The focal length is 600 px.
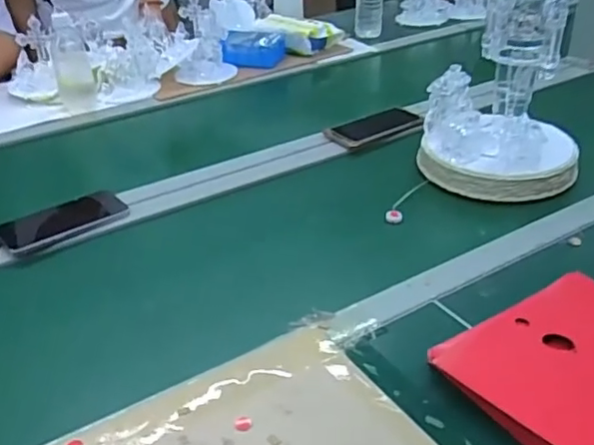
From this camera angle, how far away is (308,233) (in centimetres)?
78.7

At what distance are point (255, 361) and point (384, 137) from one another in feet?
1.734

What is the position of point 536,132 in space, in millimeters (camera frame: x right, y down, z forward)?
(312, -118, 796)

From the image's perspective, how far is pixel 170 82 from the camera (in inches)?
49.22

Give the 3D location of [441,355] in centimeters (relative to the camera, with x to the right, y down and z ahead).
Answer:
(13.1, 12.1, 55.0)

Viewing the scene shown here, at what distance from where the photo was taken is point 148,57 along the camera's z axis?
1237 mm

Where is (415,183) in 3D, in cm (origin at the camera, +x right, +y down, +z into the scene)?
(17.2, -5.7, 87.9)

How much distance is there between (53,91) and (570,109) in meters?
1.040

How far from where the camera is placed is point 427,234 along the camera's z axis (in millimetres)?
766

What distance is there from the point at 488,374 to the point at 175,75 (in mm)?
948

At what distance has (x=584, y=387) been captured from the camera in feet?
1.697

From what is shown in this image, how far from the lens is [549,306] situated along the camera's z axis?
0.599 meters

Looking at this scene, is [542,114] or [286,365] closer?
[286,365]

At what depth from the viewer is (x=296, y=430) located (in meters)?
0.500

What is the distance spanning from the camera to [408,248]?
752mm

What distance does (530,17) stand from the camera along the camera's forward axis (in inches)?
31.40

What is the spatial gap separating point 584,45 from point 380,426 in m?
1.109

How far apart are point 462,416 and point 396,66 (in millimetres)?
1226

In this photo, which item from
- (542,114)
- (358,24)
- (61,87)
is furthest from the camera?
(358,24)

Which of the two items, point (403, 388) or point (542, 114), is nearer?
point (403, 388)

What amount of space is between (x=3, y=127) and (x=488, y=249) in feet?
2.865

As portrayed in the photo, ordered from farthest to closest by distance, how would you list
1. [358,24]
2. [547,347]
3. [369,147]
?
[358,24] > [369,147] > [547,347]

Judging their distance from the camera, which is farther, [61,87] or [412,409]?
[61,87]
